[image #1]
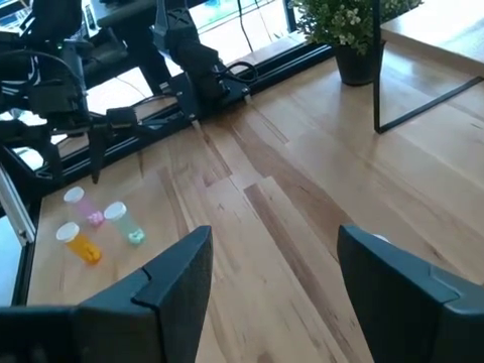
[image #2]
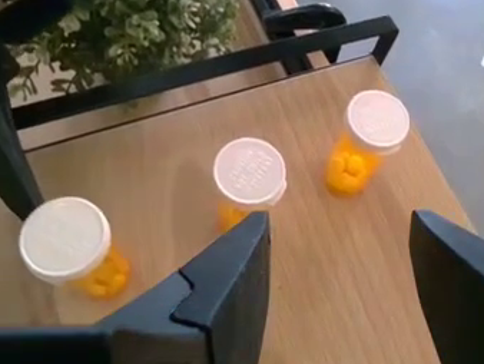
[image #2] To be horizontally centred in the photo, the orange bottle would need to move left.
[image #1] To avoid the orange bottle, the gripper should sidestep right.
